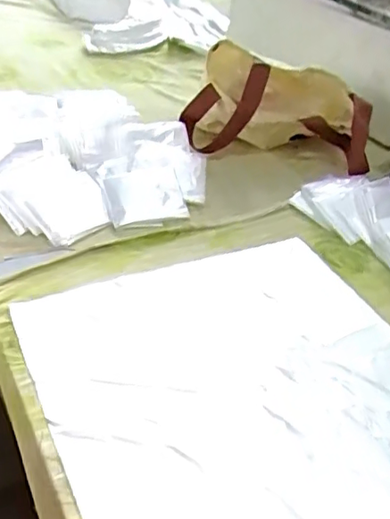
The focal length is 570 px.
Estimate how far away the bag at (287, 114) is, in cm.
72.6
